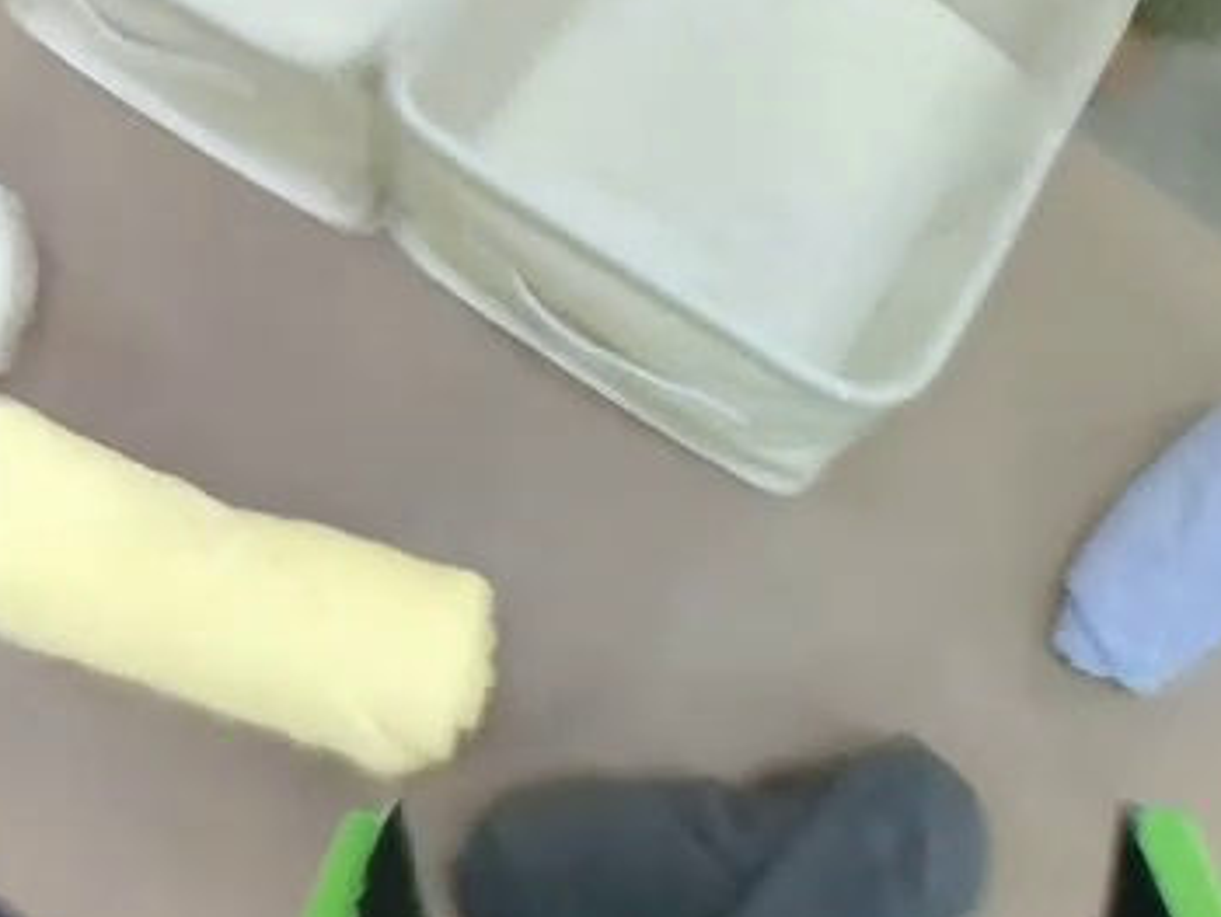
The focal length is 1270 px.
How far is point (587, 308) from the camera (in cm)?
46.1
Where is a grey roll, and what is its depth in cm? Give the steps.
Position in the image: (720, 855)
Opposite edges: (451, 892), (988, 831)
Size in pixels = √((988 − 451)² + (892 − 831)²) = 540 px
True size ≈ 20.9 cm
Depth = focal length × true size ÷ size in pixels = 1270 × 20.9 ÷ 540 = 49.2 cm
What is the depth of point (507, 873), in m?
0.45
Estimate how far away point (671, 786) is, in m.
0.53
